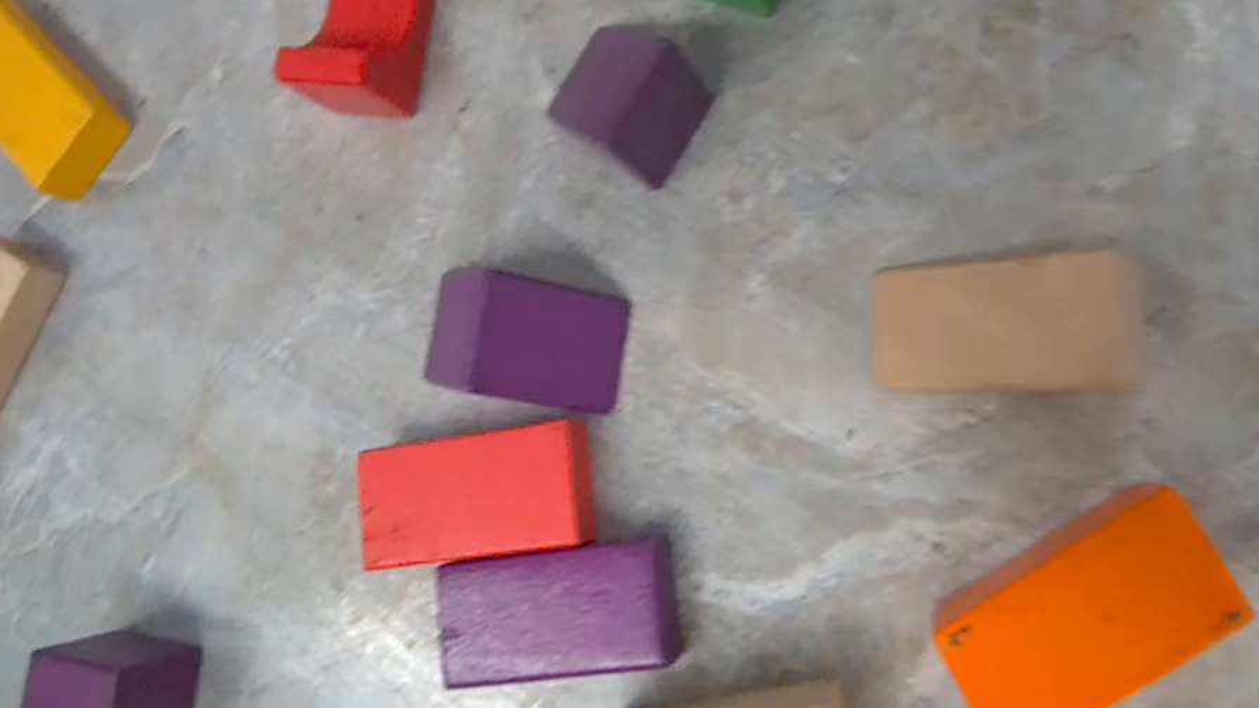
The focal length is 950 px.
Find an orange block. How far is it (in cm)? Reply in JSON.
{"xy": [1123, 592], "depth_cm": 20.8}
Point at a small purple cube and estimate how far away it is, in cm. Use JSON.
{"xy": [111, 691], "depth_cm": 25.0}
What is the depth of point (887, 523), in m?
0.246
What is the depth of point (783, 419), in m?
0.255
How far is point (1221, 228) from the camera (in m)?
0.239
